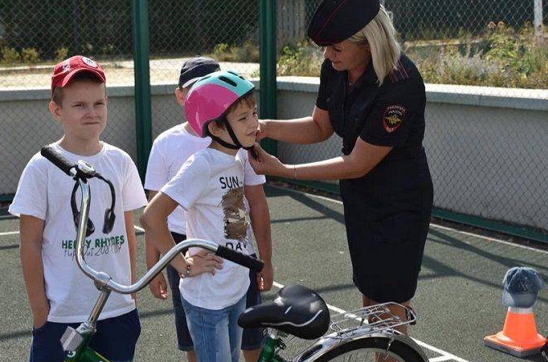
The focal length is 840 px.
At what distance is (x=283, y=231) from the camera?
7.83m

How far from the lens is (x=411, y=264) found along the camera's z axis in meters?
3.45

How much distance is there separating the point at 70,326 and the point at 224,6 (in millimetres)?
7916

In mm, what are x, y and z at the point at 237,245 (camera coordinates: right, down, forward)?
(-133, 231, 3038)

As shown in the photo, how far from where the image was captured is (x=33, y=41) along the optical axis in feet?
34.0

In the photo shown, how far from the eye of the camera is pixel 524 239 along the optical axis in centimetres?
752

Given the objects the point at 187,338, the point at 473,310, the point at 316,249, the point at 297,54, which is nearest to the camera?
the point at 187,338

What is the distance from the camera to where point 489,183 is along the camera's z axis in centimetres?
795

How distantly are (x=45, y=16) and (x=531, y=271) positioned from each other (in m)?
7.18

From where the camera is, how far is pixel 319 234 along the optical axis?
7.70 metres

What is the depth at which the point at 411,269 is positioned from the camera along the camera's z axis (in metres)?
3.46

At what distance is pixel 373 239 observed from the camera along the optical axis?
11.4ft

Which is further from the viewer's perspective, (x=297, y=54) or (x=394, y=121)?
(x=297, y=54)

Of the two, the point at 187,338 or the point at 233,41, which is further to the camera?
the point at 233,41

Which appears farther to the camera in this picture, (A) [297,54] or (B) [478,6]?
(A) [297,54]

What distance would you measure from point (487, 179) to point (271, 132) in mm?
4801

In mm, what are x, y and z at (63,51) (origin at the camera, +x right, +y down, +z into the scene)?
(-2635, -1625, 10535)

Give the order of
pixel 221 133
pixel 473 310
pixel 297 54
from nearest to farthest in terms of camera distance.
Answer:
pixel 221 133 < pixel 473 310 < pixel 297 54

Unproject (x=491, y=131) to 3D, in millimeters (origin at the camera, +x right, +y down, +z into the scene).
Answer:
(2026, -461, 7867)

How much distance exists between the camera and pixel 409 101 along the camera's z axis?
3304 mm

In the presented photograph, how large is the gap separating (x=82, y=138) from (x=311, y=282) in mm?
3451

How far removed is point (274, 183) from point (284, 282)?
3972mm

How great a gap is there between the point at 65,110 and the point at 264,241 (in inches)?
36.9
